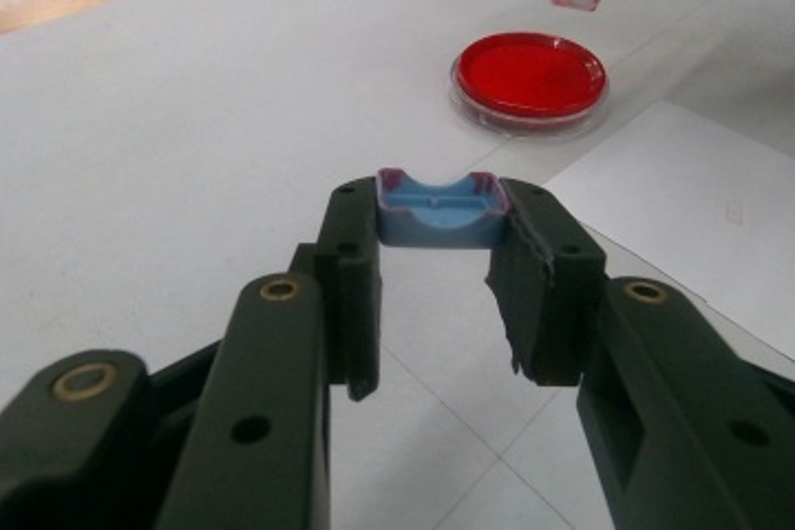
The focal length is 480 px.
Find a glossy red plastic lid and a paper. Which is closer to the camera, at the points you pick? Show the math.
Glossy red plastic lid: at (528, 73), depth ≈ 24.8 cm
Paper: at (754, 226), depth ≈ 19.7 cm
Compare the depths: 19.7 < 24.8
Answer: paper
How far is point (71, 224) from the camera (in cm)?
20.1
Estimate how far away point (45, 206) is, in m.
0.208
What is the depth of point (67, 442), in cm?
4.6
